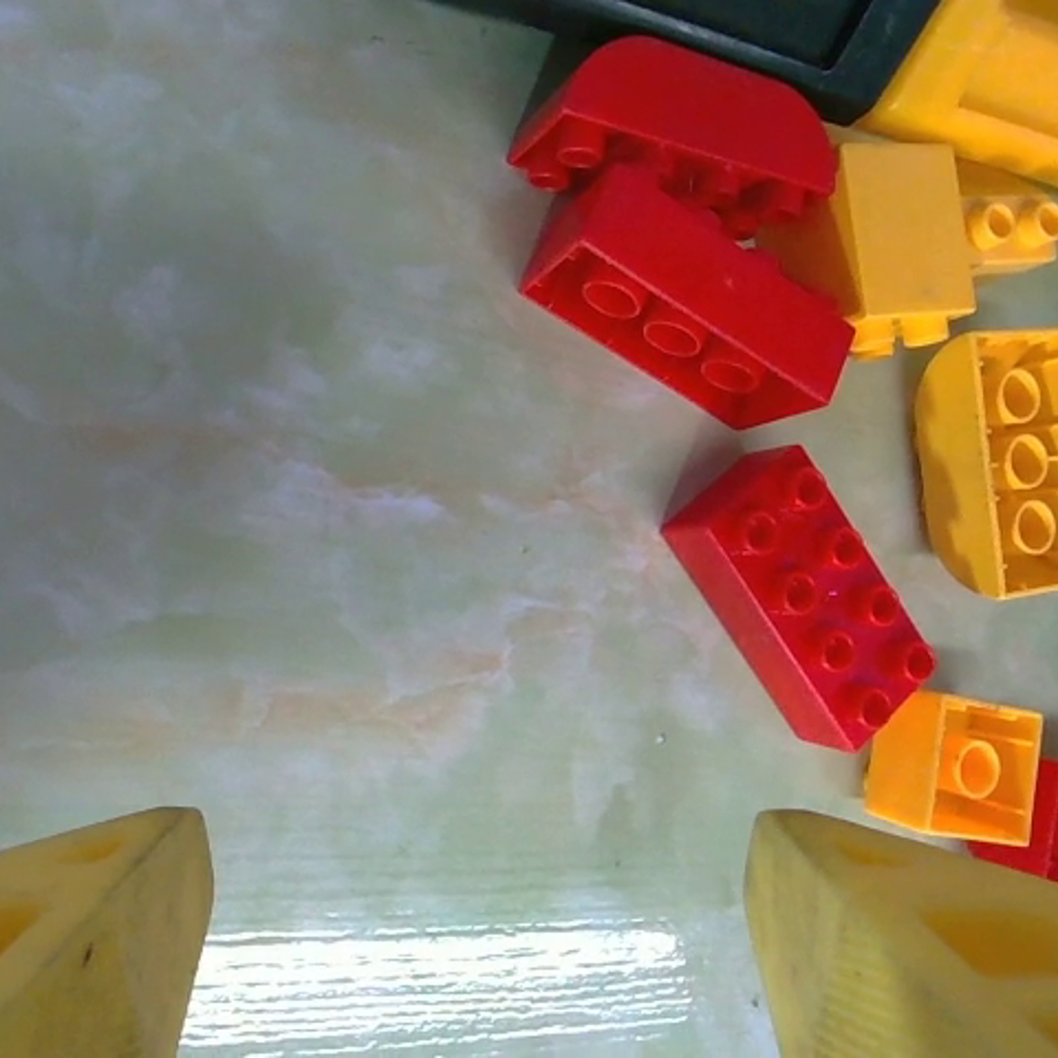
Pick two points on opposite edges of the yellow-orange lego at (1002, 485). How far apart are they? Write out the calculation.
Actual size ≈ 6.4 cm
Opposite edges: (985, 334), (1016, 596)
Size in pixels = √((1016 - 985)² + (596 - 334)²) = 264 px
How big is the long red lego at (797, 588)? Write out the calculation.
Actual size ≈ 6.4 cm
Opposite edges: (724, 477), (885, 719)
Size in pixels = √((885 - 724)² + (719 - 477)²) = 291 px
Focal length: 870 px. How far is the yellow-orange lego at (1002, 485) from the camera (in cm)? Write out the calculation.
Depth = focal length · actual size / size in pixels = 870 · 6.4 / 264 = 21.1 cm
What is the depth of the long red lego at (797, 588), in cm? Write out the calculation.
Depth = focal length · actual size / size in pixels = 870 · 6.4 / 291 = 19.1 cm
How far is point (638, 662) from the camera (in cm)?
19.7
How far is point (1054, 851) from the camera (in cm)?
21.0
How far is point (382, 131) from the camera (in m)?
0.184
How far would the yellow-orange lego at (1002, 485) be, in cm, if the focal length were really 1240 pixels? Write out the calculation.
Depth = focal length · actual size / size in pixels = 1240 · 6.4 / 264 = 30.1 cm
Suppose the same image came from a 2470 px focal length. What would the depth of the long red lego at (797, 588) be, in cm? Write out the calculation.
Depth = focal length · actual size / size in pixels = 2470 · 6.4 / 291 = 54.3 cm
